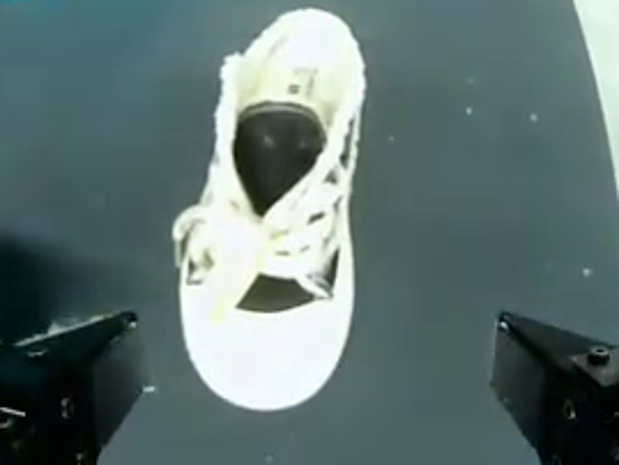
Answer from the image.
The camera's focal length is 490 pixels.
(1) Which has more distance from the camera: the surface at (14, 314) or the shoe @ (274, 206)?
Solution: surface at (14, 314)
(2) what depth is the surface at (139, 14) at
I need it in millimetres.
Solution: 417
(3) Estimate the camera's range to the surface at (417, 443). I need it in millimetres.
Solution: 259
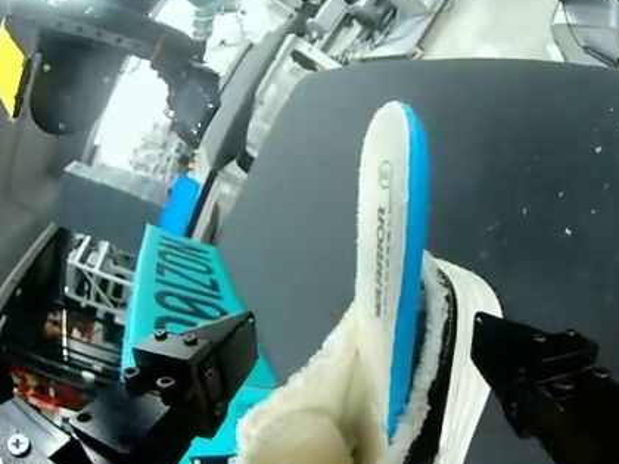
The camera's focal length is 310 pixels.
(4) Which has more distance from the camera: the surface at (355, 68) or the surface at (123, 212)?
Solution: surface at (123, 212)
(5) what depth is the surface at (523, 209) at
I need it in millimetres.
Solution: 146
(6) Estimate the camera's range to the surface at (454, 46). I need it in millimetres.
Solution: 1248
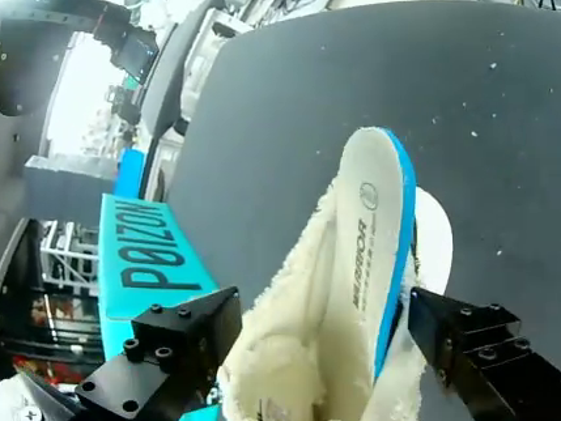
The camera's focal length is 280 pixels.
(7) Which has more distance from the camera: the surface at (224, 94) or the surface at (534, 162)?
Solution: surface at (224, 94)
(8) what depth is the surface at (192, 1) at
I need it in millimetres.
Solution: 3657
(9) Estimate the camera's range to the surface at (123, 97). I need it in millimetres.
Solution: 4117
